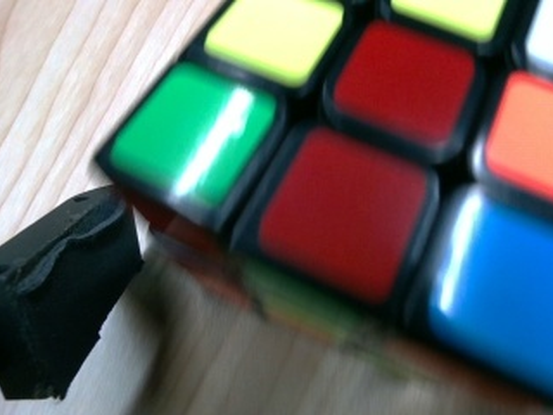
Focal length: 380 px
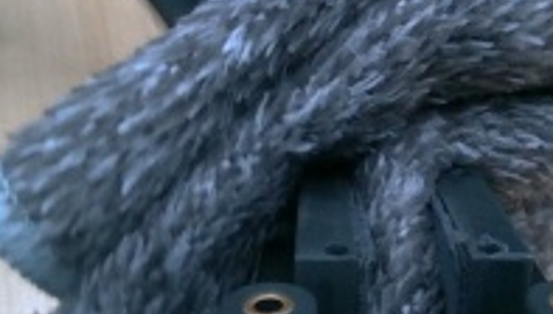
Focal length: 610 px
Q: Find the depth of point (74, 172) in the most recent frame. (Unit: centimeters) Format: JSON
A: {"answer_cm": 7.7}
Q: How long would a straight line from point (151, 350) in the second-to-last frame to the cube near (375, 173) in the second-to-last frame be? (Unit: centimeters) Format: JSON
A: {"answer_cm": 6.9}
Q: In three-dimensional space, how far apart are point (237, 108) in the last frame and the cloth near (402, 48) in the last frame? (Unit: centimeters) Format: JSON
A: {"answer_cm": 2.7}
